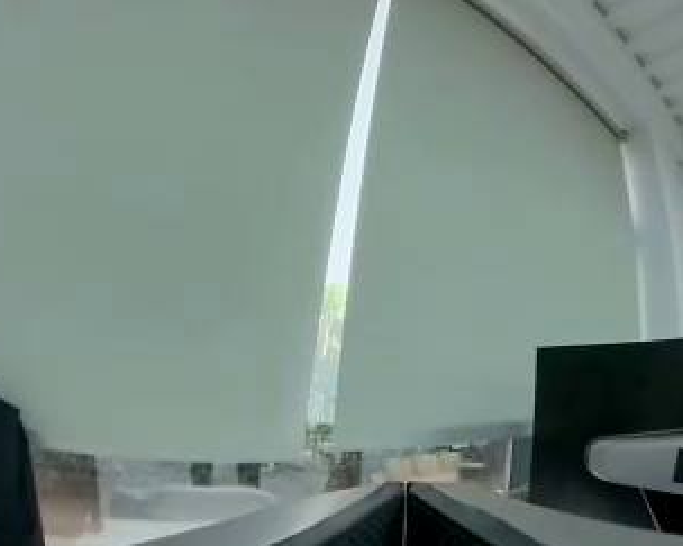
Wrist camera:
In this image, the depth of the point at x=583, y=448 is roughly 47.3 centimetres.
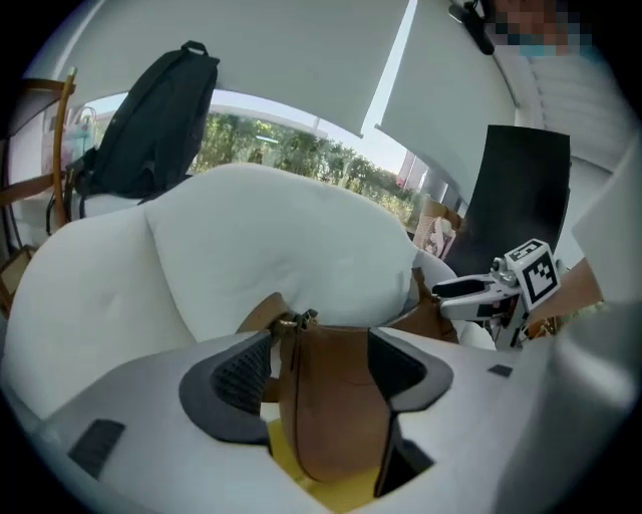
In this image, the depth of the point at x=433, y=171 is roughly 59.6 centimetres.
